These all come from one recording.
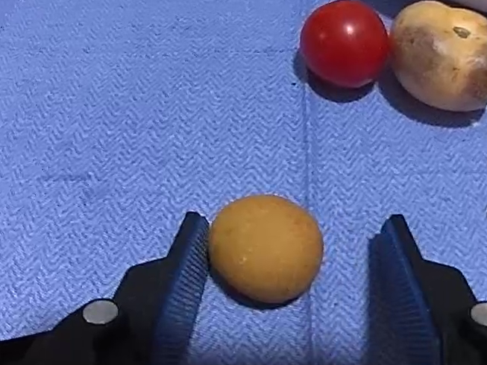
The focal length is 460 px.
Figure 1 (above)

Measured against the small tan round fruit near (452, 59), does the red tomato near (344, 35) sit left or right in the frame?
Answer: left
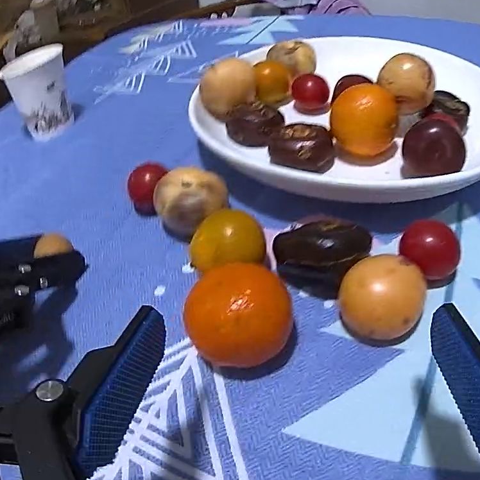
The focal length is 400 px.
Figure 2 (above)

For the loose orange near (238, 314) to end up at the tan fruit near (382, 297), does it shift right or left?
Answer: right
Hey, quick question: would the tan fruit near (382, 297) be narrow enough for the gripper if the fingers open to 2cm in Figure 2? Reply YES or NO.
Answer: NO
